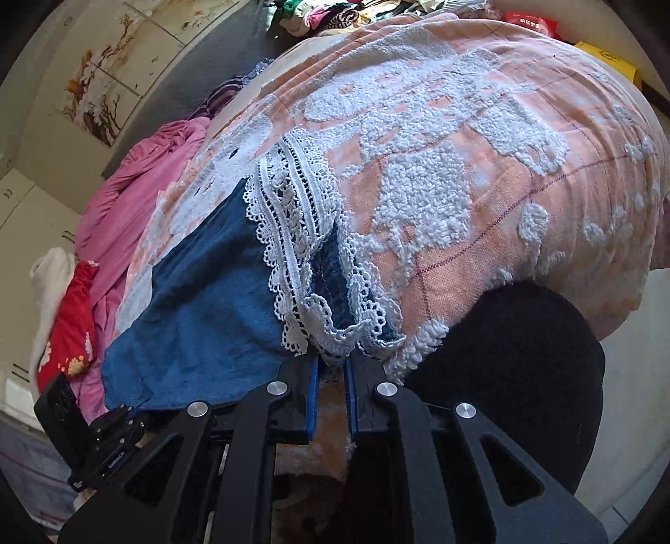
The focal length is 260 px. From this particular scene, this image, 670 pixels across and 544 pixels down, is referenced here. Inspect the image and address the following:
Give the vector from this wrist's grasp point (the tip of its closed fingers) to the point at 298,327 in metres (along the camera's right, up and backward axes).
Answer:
(-0.020, 0.007, -0.009)

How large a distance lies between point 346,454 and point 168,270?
29.0 cm

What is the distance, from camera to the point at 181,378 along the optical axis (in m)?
0.205

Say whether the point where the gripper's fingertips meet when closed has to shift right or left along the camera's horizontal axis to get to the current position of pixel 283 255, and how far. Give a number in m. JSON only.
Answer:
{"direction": "left", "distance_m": 0.032}

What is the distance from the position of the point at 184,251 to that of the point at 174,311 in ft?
0.245

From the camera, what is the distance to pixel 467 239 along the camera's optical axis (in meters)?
0.104

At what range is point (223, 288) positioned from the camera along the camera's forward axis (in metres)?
0.203

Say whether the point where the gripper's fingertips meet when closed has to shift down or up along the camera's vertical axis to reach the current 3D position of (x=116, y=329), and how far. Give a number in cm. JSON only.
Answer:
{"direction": "down", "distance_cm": 11.2}

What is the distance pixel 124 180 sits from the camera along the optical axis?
726 mm

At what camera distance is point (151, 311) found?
0.266m

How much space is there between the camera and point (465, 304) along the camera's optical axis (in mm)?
96

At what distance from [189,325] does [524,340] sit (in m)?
0.262

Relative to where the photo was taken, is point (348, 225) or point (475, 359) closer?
point (475, 359)

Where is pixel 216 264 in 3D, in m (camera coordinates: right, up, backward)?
(-0.101, 0.009, -0.209)

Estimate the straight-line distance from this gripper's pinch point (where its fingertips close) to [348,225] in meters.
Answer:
0.069

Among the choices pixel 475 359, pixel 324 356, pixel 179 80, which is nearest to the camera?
pixel 475 359

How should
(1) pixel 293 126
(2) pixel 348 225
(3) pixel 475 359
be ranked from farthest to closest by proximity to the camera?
(1) pixel 293 126 > (2) pixel 348 225 > (3) pixel 475 359

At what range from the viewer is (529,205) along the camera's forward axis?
0.091 meters

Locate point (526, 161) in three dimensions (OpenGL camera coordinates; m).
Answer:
(0.102, 0.059, -0.095)

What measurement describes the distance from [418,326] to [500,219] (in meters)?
0.062

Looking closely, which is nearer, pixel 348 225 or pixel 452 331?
pixel 452 331

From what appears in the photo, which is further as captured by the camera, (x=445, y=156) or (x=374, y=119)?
(x=374, y=119)

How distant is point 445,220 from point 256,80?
1.585 meters

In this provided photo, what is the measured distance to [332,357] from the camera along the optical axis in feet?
0.352

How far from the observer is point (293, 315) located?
0.457 ft

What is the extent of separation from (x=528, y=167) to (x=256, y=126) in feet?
1.514

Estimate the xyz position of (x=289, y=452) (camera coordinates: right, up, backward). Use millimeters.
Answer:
(-35, -148, -174)
